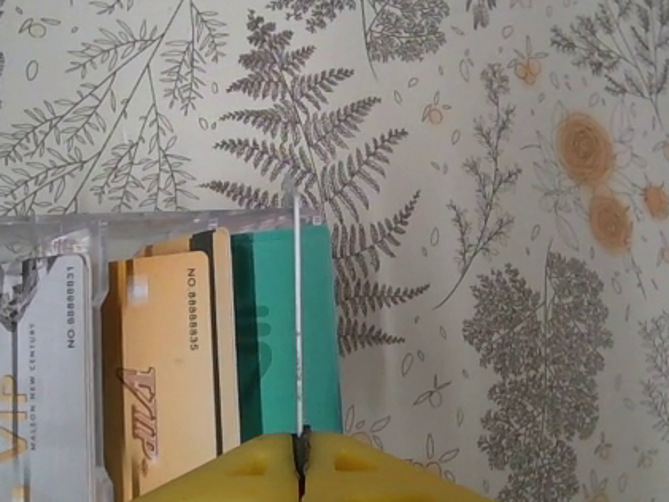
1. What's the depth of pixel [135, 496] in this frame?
18.8 cm
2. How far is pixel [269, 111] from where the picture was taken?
26.4 cm
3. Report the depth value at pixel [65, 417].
18.0 cm
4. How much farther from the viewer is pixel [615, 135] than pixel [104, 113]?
11.4 cm
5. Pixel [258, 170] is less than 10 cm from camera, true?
No
